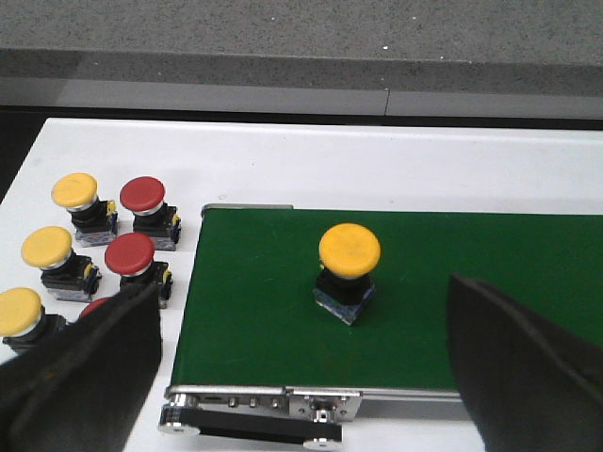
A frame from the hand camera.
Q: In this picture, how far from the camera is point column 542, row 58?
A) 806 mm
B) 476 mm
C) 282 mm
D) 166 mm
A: B) 476 mm
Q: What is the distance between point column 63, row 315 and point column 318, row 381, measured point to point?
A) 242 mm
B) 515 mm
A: A) 242 mm
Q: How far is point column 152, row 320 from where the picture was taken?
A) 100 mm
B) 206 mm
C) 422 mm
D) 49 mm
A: A) 100 mm
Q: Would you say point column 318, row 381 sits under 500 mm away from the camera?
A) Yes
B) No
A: A) Yes
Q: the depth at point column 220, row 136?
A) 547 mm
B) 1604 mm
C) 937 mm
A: A) 547 mm
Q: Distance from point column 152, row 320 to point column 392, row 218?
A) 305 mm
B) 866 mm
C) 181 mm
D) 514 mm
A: A) 305 mm
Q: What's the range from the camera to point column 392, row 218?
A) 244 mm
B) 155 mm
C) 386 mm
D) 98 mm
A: C) 386 mm
